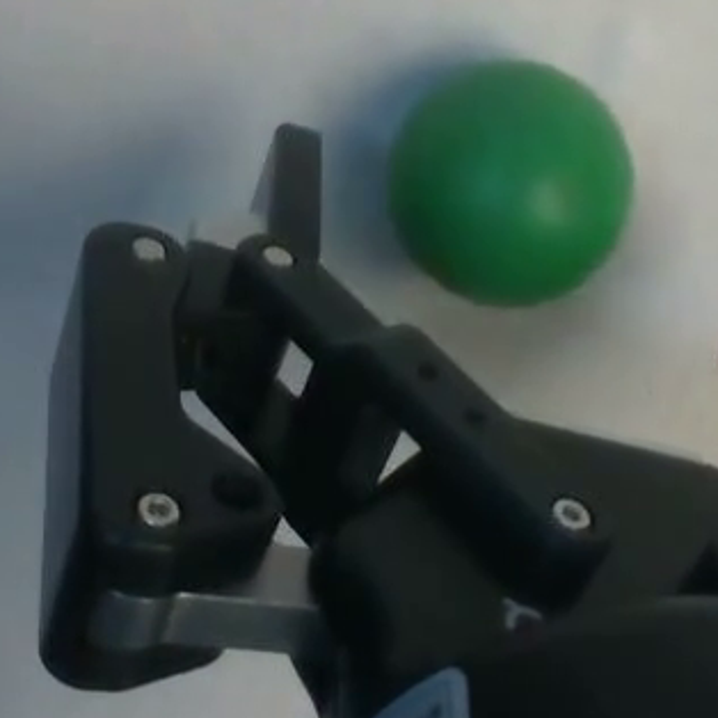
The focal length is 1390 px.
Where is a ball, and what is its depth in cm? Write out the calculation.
Location: (513, 179)
Edge pixels: (387, 182), (632, 182)
Apparent span = 632 − 387 = 245 px
True span ≈ 4.4 cm
Distance from the camera = focal length × true span / apparent span = 1390 × 4.4 / 245 = 25.0 cm
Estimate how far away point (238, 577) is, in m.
0.147
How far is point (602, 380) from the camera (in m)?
0.315
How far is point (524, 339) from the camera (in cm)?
30.8
